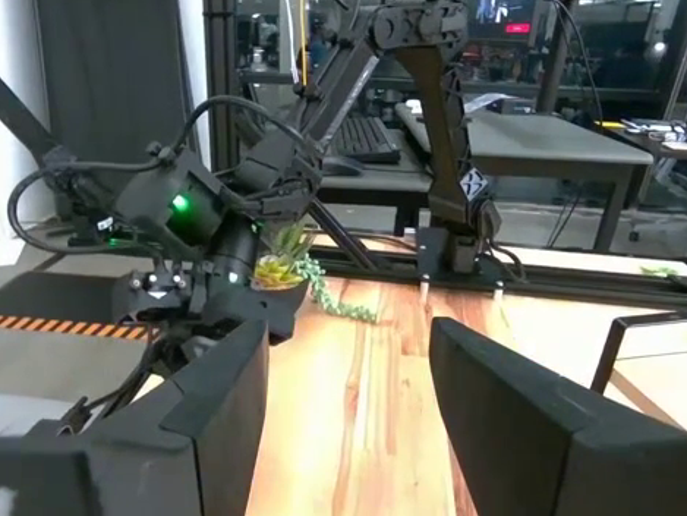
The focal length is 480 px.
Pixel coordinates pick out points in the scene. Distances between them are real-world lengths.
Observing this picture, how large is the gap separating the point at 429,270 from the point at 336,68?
1.240ft

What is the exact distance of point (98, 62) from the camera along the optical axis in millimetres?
2636

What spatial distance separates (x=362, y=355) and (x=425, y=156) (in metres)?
0.761

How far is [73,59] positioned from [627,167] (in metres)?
2.846

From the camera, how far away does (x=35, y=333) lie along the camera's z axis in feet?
6.535

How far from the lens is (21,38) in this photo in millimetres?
2548

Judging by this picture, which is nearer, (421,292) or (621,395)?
(621,395)

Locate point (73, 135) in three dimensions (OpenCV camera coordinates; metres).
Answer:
(-1.660, -0.754, 2.808)

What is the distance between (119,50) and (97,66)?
6.65 inches

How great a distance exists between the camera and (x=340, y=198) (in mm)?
1018

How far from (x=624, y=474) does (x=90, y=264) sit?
2.958 meters

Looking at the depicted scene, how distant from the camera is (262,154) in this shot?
16.56 inches

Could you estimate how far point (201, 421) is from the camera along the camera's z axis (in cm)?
6.1

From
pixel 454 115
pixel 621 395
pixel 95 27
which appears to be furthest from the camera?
pixel 95 27

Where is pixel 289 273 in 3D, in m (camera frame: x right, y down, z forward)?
(-0.069, 0.019, 0.603)

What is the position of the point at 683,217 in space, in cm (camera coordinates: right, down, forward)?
(230.8, -27.5, 338.1)

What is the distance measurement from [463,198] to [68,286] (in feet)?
7.702

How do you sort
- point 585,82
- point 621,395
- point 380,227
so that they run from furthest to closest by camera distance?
point 585,82 → point 380,227 → point 621,395

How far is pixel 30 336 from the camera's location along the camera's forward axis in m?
1.978

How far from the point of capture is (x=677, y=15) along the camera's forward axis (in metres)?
3.258

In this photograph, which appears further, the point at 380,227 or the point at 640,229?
the point at 640,229

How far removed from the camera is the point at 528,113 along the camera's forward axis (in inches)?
57.09

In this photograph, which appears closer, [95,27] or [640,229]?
[95,27]
